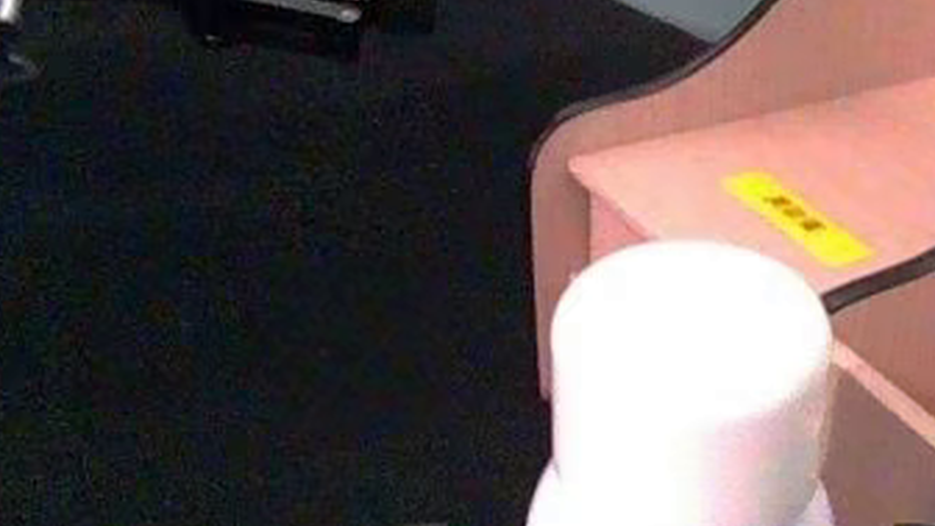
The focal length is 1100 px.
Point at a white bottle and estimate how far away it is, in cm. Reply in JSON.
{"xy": [677, 524], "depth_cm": 13.2}
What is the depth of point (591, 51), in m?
0.61
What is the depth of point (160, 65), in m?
0.58
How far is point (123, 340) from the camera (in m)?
0.37
